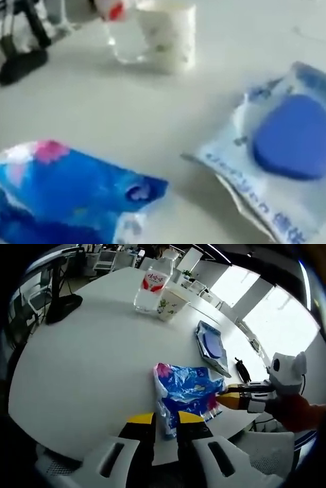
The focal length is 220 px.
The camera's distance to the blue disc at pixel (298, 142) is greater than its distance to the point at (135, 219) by 4.2 cm.
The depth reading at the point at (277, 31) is 36.5 cm.
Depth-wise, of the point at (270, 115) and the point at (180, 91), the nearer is the point at (270, 115).
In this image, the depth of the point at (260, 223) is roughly 11.1 cm.
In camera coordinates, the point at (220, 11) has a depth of 45.9 cm.
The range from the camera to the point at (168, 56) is 24.6 cm.
